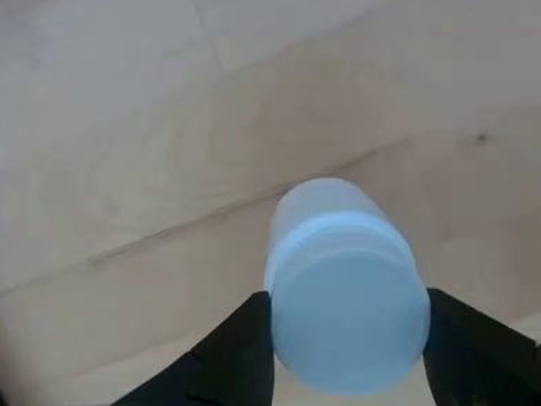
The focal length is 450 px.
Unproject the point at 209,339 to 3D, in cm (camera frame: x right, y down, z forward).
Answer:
(-1.1, 2.4, 7.9)

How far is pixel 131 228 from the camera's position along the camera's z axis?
0.204 metres

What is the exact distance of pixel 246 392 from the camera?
7.1 cm

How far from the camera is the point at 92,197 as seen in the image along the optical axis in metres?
0.202

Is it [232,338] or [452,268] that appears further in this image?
[452,268]

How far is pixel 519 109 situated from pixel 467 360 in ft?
0.484

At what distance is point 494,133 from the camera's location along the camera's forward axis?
0.615 feet

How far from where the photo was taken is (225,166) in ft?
0.645

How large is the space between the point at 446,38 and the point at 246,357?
0.161 m

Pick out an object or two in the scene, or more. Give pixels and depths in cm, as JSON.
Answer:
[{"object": "white pill bottle", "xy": [342, 285], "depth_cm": 9.4}]

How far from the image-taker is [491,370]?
0.067m

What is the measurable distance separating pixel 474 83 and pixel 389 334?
0.436 ft

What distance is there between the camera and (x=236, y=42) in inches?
7.36

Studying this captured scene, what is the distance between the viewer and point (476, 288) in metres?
0.197

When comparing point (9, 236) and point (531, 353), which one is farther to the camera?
point (9, 236)

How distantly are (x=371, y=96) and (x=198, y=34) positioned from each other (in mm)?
75

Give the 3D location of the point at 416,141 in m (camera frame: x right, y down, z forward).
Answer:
(0.062, -0.026, 0.190)
